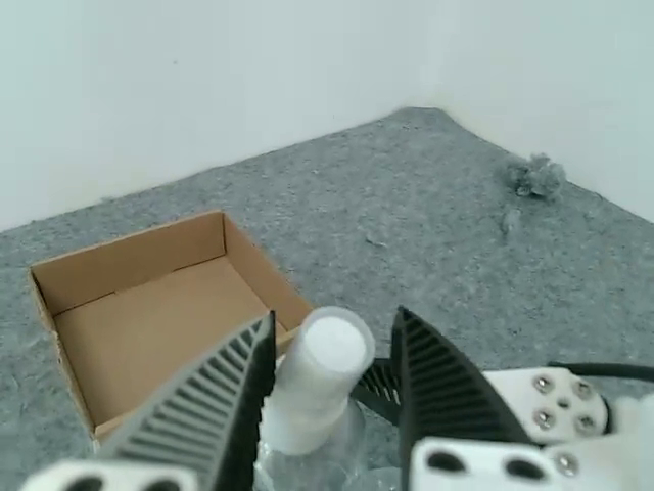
what depth is the spot at <334, 251> at -> 18.8 inches.
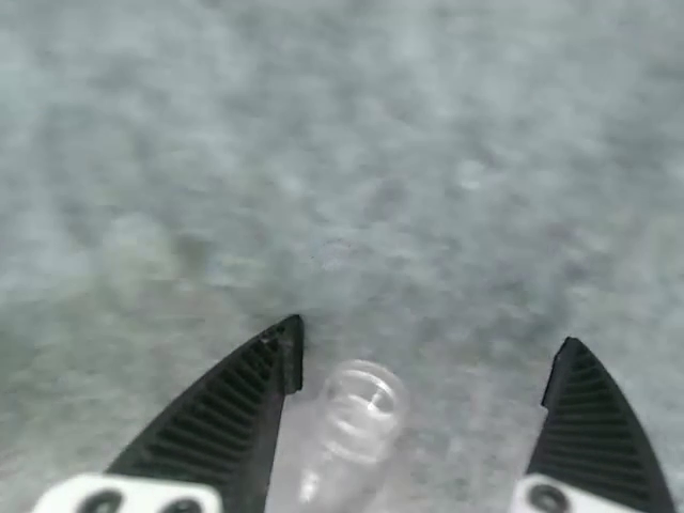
what depth is the spot at <276, 157> at -> 4.3 inches.
